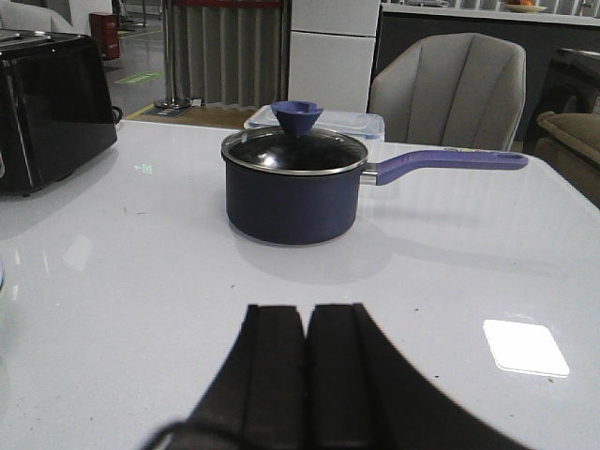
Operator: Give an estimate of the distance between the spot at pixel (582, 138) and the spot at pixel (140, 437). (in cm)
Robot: approximately 156.8 centimetres
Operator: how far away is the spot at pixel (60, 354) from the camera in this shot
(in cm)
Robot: approximately 35.2 centimetres
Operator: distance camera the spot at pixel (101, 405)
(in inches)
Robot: approximately 12.4 inches
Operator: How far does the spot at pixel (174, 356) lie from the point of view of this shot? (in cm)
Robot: approximately 35.8 centimetres
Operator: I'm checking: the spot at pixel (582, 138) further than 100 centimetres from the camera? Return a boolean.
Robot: true
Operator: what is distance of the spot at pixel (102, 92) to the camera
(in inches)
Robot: approximately 27.6 inches
